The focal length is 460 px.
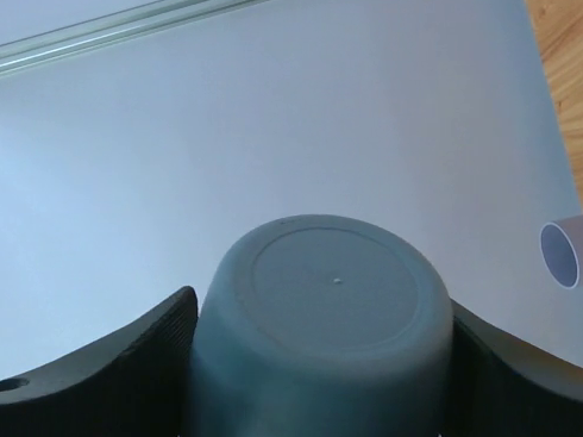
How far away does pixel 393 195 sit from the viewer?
27.75 inches

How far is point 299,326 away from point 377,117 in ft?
2.144

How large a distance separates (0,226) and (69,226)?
4.26 inches

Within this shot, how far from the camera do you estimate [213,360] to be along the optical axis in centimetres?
9.4

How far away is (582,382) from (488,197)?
2.237 feet

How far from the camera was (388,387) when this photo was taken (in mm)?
87

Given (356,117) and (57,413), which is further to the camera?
(356,117)

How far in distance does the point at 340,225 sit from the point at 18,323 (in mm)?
768

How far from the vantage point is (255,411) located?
8.9 cm

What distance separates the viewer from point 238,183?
2.354 ft

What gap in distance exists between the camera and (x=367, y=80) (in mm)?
708

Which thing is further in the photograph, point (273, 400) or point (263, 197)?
point (263, 197)

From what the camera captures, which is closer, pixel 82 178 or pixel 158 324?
pixel 158 324

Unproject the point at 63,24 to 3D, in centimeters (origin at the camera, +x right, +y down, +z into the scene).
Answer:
(-33.8, -28.8, 70.4)

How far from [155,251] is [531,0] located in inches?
25.59

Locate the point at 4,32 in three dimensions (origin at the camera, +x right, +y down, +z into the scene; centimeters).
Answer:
(-41.5, -26.8, 68.9)

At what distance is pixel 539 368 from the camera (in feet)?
0.248

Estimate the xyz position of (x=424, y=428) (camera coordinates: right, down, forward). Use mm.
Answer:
(28, 45, 96)

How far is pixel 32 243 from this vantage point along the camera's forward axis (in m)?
0.729

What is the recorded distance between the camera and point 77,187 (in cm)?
72.7

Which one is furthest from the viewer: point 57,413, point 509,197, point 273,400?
point 509,197

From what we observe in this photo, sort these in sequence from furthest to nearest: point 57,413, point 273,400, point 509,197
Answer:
point 509,197
point 273,400
point 57,413

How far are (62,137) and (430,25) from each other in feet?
1.942
